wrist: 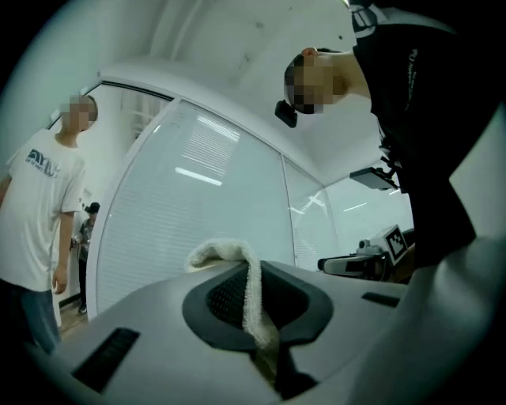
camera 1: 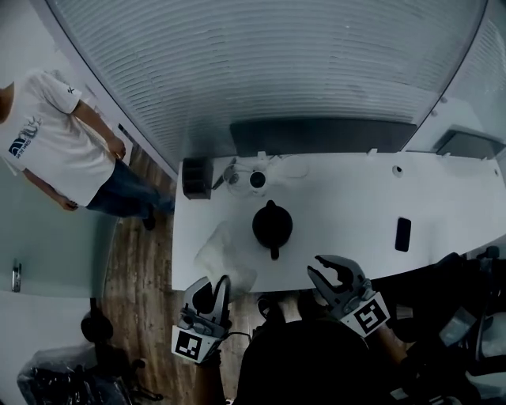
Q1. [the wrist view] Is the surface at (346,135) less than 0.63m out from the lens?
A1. no

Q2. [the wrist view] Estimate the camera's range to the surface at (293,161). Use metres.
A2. 1.5m

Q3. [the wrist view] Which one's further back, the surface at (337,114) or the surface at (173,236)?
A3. the surface at (337,114)

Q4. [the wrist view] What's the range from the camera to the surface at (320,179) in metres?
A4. 1.8m

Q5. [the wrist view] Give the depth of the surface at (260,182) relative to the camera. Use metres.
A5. 1.0m

